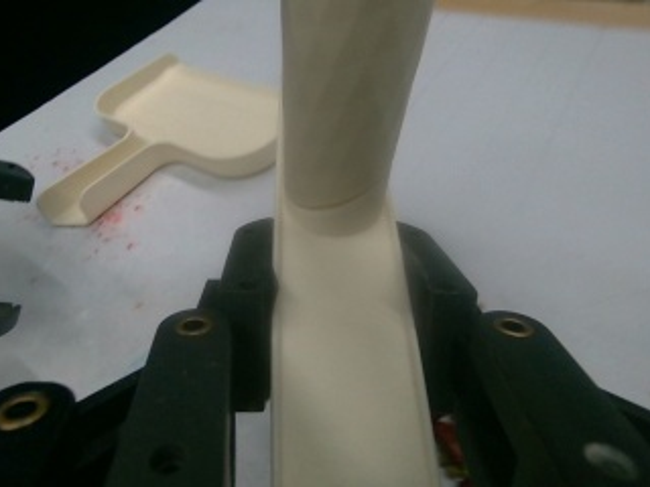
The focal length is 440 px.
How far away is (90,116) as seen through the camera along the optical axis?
353 mm

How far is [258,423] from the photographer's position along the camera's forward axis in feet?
0.588

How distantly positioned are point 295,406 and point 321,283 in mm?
25

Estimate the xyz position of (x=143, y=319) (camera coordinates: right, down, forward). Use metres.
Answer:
(-0.092, 0.039, 0.218)

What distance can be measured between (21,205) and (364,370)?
0.989ft

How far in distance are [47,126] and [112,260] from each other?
0.601ft

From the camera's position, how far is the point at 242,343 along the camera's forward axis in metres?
0.079

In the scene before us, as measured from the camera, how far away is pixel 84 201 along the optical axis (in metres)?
0.256

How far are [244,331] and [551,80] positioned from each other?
0.325 m

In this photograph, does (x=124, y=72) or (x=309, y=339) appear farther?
(x=124, y=72)

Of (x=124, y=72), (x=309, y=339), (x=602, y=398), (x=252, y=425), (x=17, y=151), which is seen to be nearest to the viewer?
(x=602, y=398)

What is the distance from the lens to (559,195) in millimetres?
247

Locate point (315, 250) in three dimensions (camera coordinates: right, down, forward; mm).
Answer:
(-2, 2, 94)

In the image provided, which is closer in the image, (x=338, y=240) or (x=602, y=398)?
(x=602, y=398)

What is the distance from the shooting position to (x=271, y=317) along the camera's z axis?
0.273 feet

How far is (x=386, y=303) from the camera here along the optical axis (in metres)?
0.087

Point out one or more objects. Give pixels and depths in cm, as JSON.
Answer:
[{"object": "brush handle", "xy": [348, 203], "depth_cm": 9.6}, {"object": "dustpan", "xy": [187, 126], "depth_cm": 32.7}]

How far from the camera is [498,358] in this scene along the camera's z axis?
67mm
